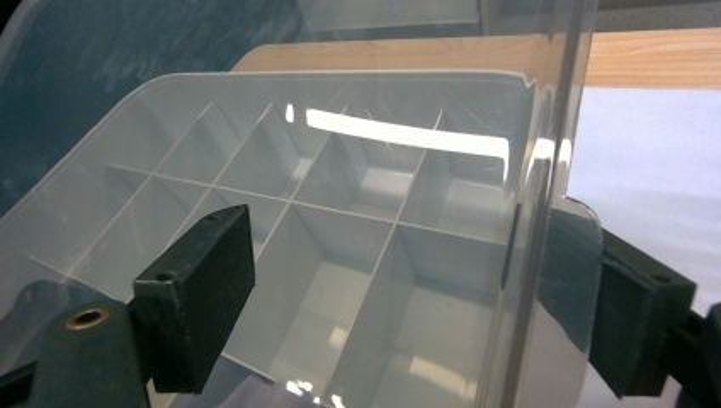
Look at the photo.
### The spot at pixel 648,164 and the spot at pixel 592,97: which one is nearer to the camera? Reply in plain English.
Pretty sure it's the spot at pixel 648,164.

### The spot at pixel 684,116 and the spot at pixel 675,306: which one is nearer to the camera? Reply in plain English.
Pretty sure it's the spot at pixel 675,306.

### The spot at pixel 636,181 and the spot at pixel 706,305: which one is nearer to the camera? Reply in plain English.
Pretty sure it's the spot at pixel 706,305.

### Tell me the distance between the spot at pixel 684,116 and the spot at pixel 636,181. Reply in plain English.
About 5.6 centimetres.

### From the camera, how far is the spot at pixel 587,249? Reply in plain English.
The camera is 7.3 centimetres from the spot at pixel 587,249.

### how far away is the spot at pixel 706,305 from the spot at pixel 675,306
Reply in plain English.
Around 13.9 centimetres, point to point.

